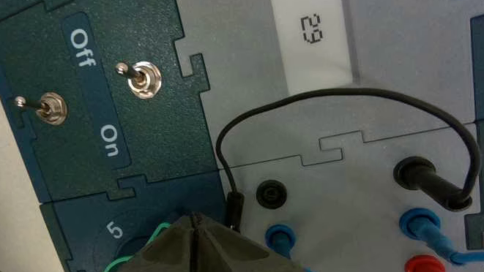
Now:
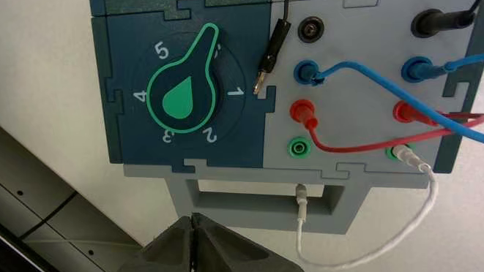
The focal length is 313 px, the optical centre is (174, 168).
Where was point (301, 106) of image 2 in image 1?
out of view
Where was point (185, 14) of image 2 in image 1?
[129, 192]
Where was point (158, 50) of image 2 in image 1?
[111, 230]
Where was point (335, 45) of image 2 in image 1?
[307, 207]
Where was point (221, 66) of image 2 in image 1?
hidden
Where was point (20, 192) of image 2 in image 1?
out of view
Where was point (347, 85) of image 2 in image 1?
[335, 246]
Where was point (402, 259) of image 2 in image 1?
out of view
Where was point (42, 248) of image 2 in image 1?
out of view
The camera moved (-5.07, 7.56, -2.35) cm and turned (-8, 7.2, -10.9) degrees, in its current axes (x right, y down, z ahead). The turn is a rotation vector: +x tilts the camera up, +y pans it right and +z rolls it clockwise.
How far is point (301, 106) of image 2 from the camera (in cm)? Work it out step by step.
In image 1: out of view, so can't triangulate
Depth ≈ 18.5 cm
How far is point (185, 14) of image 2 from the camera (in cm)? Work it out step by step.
In image 1: (129, 192)
Lens distortion: small
Corrected for the turn = (129, 192) rotated by (8, -7.2, 10.9) degrees = (88, 135)
Disparity in y = 135 - 14 = 121 px
Pixels from centre = 135 - 168 = -33 px
Depth = (focal length * move down - pixels from centre * move ahead) / disparity = (313 * 7.56 - (-33) * (-2.35)) / 121 = (2366.28 - 77.55) / 121 = 2288.73 / 121 = 18.9 cm
